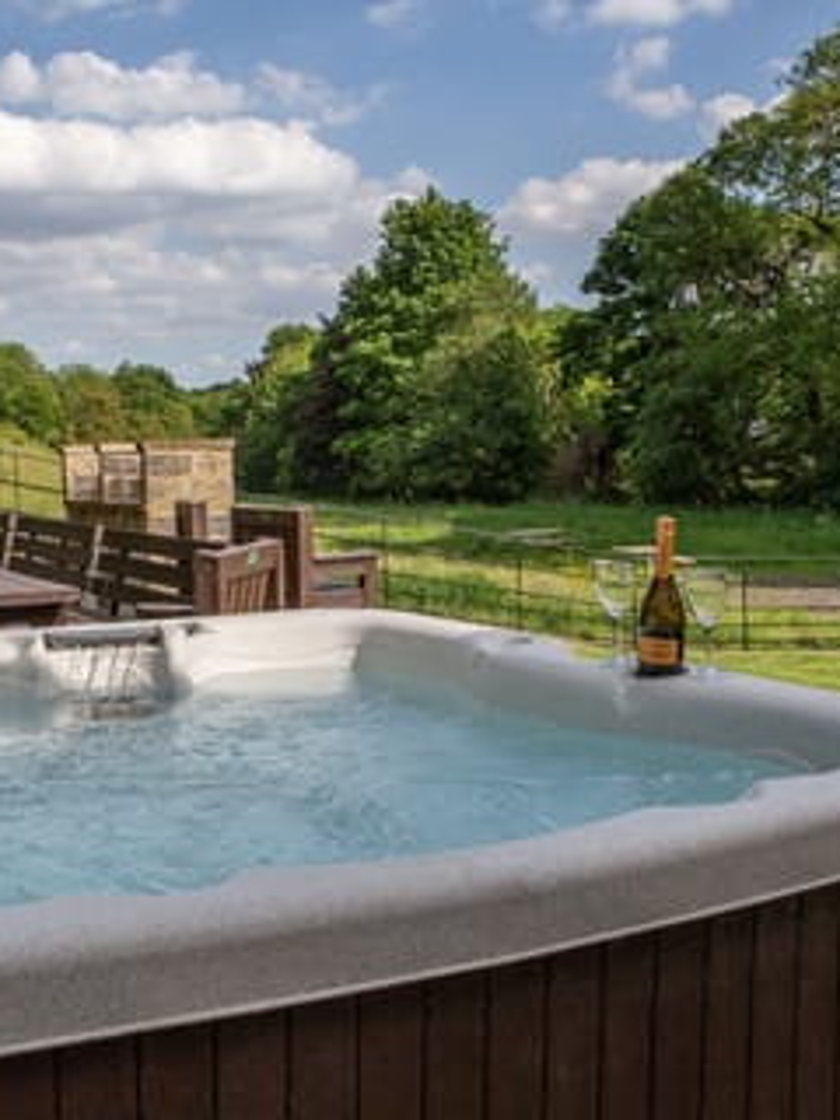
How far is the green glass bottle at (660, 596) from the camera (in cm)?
275.0
